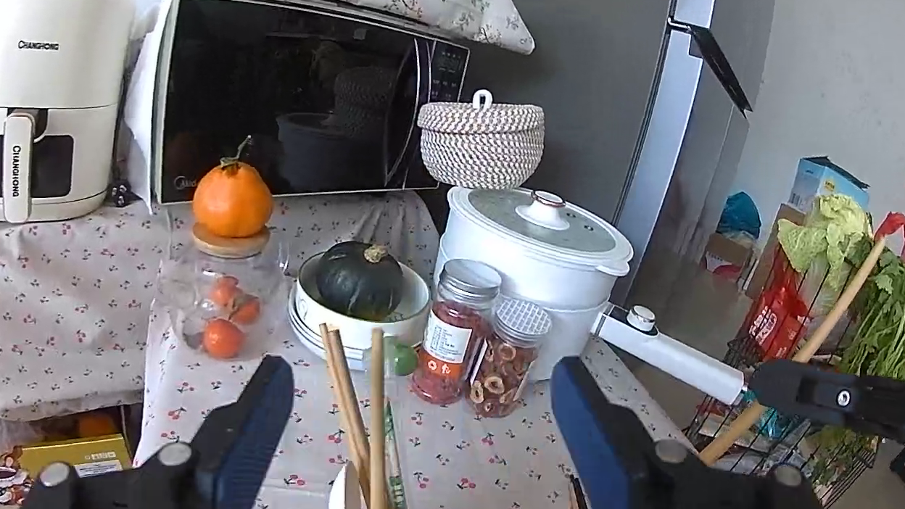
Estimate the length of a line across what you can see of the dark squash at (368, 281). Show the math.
Actual size ≈ 9.4 cm
Opposite edges: (316, 271), (402, 288)
Apparent size = √((402 - 316)² + (288 - 271)²) = 88 px
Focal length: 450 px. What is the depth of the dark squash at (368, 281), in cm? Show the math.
Distance from the camera = focal length × actual size / apparent size = 450 × 9.4 / 88 = 48.1 cm
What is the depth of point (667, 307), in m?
1.062
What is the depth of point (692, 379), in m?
0.426
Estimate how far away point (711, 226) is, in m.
1.161
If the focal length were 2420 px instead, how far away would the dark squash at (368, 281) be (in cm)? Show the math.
Distance from the camera = focal length × actual size / apparent size = 2420 × 9.4 / 88 = 258.5 cm
